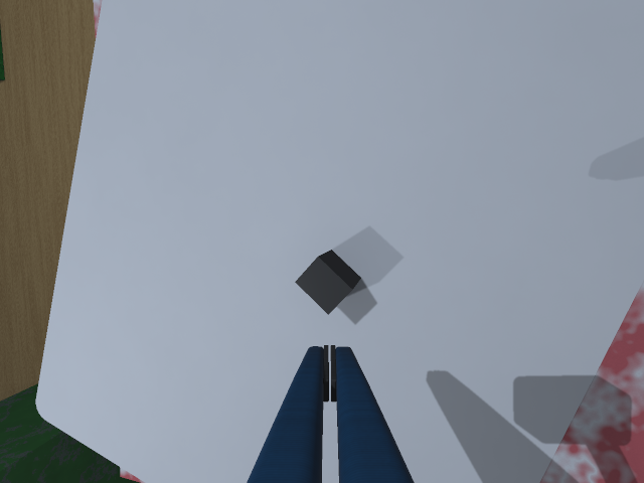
please estimate depth for the block at pixel 328,281
In cm, please.
roughly 20.2 cm
Is the surface at 438,202 in excess of 50 cm from the lens? Reply YES or NO.
NO
The surface at 542,33 or the surface at 211,415: which one is farther away from the camera?
the surface at 211,415
What depth does the camera see the surface at 392,380 at? In cm, please.
roughly 23.4 cm
Of the two, the surface at 303,275 and the surface at 68,178, which is closest to the camera?
the surface at 303,275
Say the depth of the surface at 449,392. In cm, please.
roughly 22.4 cm
